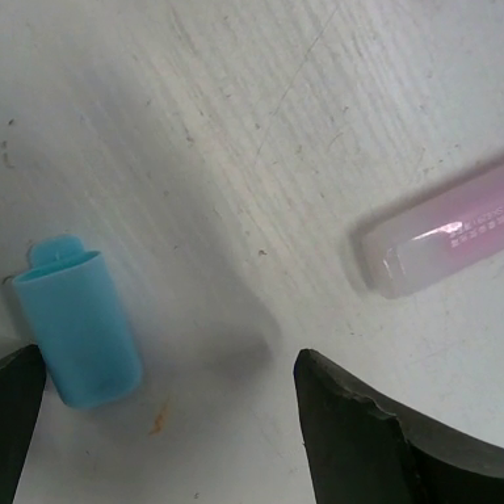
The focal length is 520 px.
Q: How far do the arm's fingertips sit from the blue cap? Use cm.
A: Around 3.6 cm.
